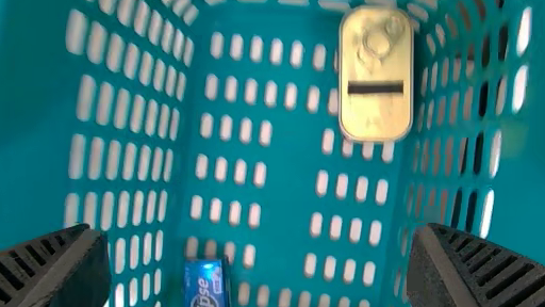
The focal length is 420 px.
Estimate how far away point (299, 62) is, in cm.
36.7
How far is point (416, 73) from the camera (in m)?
0.34
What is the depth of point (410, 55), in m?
0.32
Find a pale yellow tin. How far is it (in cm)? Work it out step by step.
Location: (375, 104)
Edges: (376, 5), (376, 142)
Apparent size = 142 − 5 = 137 px
Actual size ≈ 10.3 cm
Depth = focal length × actual size ÷ apparent size = 420 × 10.3 ÷ 137 = 31.6 cm
